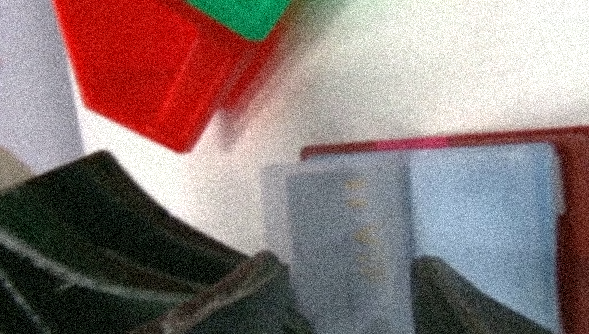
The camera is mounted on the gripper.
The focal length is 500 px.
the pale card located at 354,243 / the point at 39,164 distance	61.6 centimeters.
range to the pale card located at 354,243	19.4 centimeters.
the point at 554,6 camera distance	15.0 centimeters.
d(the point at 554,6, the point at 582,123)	3.8 centimeters.
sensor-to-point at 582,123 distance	14.6 centimeters.
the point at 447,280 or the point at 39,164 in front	The point at 447,280.
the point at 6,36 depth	68.6 centimeters.
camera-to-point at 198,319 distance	9.1 centimeters.
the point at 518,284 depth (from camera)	16.3 centimeters.
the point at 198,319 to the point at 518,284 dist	12.1 centimeters.
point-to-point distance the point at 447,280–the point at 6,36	72.5 centimeters.
